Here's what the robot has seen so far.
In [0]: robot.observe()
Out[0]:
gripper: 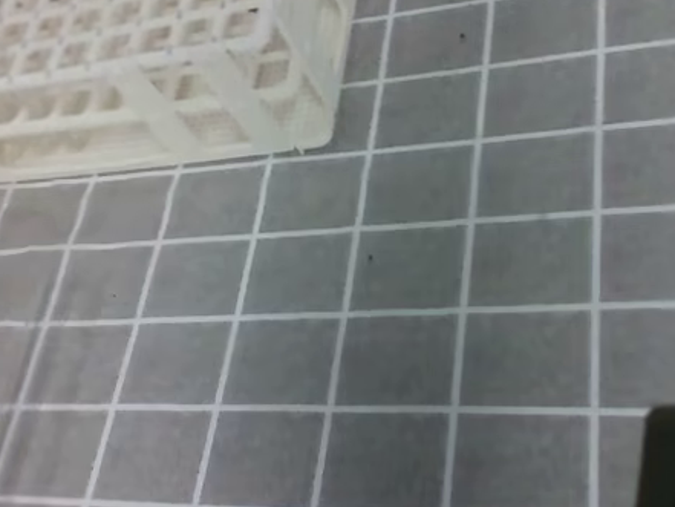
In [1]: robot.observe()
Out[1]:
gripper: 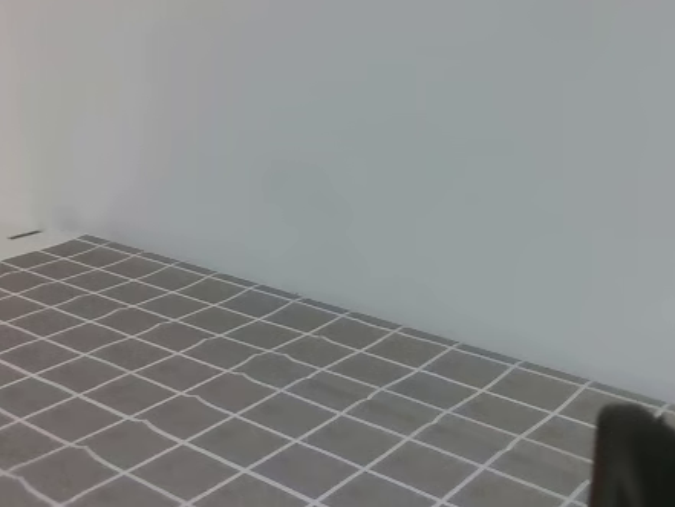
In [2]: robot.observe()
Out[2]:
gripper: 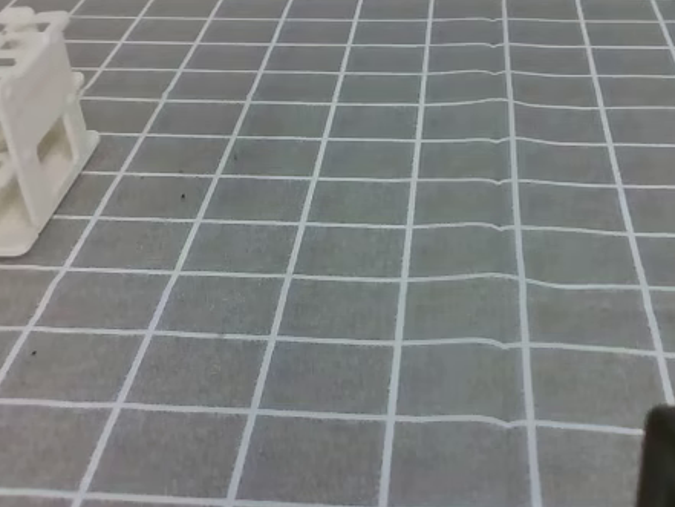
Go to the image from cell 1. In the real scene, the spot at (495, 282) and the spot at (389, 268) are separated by 9 cm, point to point.
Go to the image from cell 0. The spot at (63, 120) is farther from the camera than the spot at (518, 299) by 8 cm.
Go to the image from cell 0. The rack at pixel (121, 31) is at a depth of 39 cm.
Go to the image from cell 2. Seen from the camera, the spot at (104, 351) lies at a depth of 34 cm.
